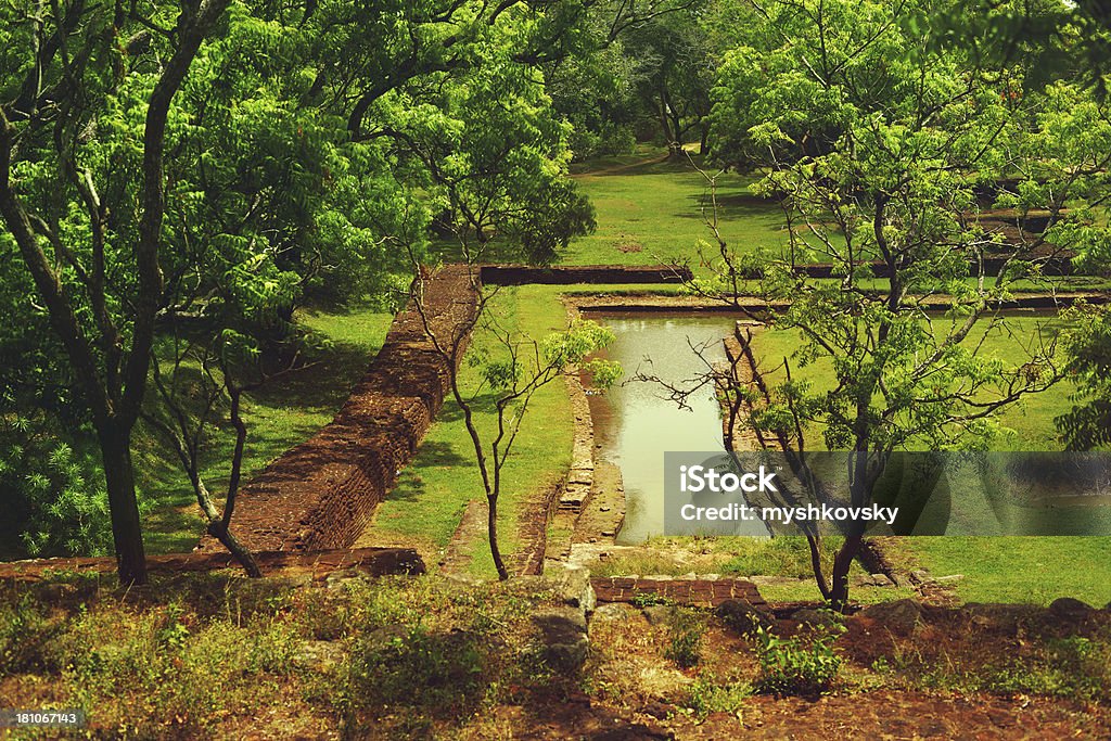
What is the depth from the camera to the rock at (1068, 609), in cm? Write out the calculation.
Edges: (1049, 604), (1092, 615)
True span across the view ≈ 31.9 cm
Span in the image = √((1092 - 1049)² + (615 - 604)²) = 44 px
Focal length ≈ 1150 px
Depth = focal length × true span / span in the image = 1150 × 31.9 / 44 = 833.8 cm
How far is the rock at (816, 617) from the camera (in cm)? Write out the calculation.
Edges: (791, 616), (835, 618)
True span across the view ≈ 32.7 cm
Span in the image = √((835 - 791)² + (618 - 616)²) = 44 px
Depth = focal length × true span / span in the image = 1150 × 32.7 / 44 = 854.7 cm
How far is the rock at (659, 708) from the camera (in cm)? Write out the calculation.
Edges: (645, 705), (674, 715)
True span across the view ≈ 19.2 cm
Span in the image = √((674 - 645)² + (715 - 705)²) = 31 px
Depth = focal length × true span / span in the image = 1150 × 19.2 / 31 = 712.3 cm
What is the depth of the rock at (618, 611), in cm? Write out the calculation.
Edges: (593, 613), (638, 612)
True span across the view ≈ 34.4 cm
Span in the image = √((638 - 593)² + (613 - 612)²) = 45 px
Depth = focal length × true span / span in the image = 1150 × 34.4 / 45 = 879.1 cm
